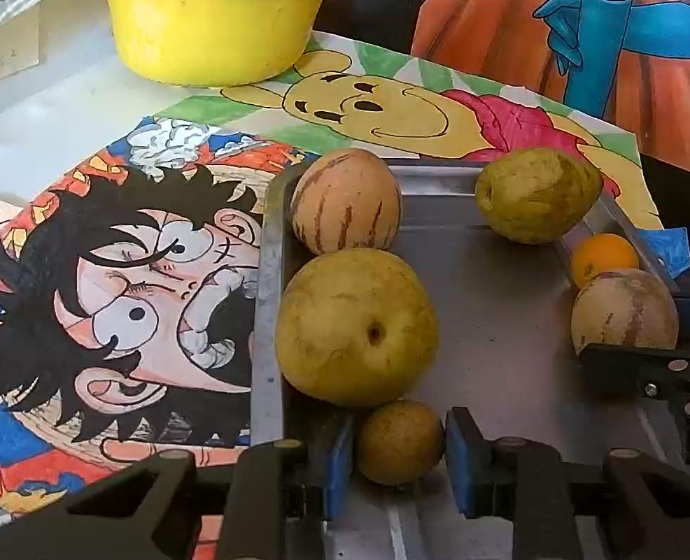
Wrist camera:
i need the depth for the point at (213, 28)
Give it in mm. Close to 332 mm.
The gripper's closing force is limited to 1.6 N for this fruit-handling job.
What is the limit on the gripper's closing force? The closing force is limited to 1.6 N.
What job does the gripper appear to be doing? It seems to be grasping or placing a small round brownish fruit at the tray.
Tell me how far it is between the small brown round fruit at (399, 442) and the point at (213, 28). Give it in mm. 315 mm
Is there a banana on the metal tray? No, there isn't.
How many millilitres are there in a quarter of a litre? There are 250 millilitres in a quarter of a litre.
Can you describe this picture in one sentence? A robot gripper reaches over a metal tray holding several fruits, with colourful cartoon drawings and a yellow container around it.
